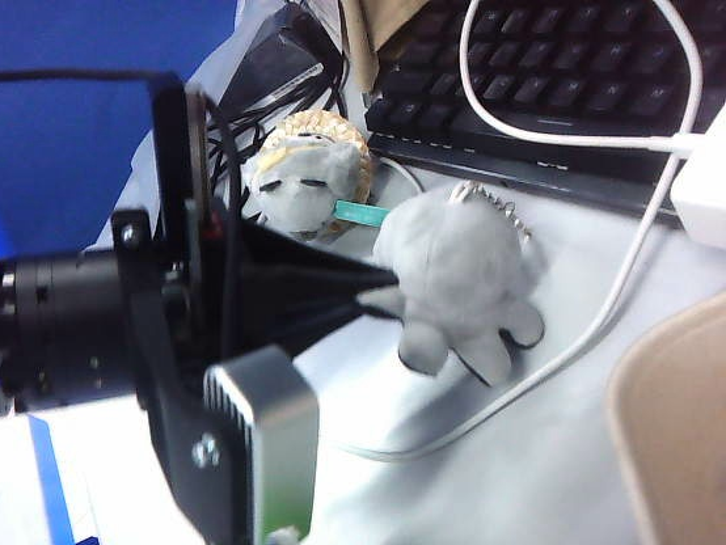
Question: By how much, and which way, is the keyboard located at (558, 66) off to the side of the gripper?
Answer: 4.5 in right

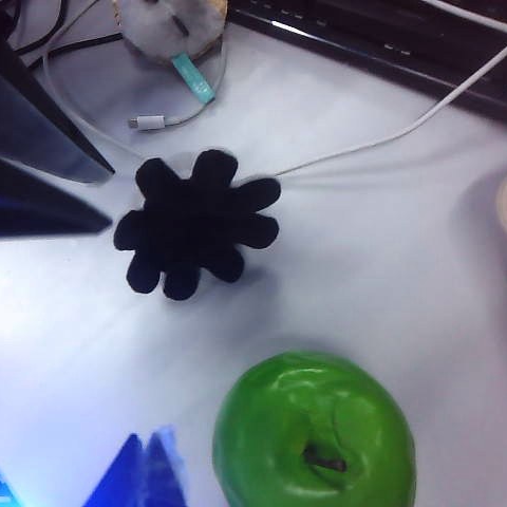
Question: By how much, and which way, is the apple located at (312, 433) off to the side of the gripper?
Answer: 2.2 in right

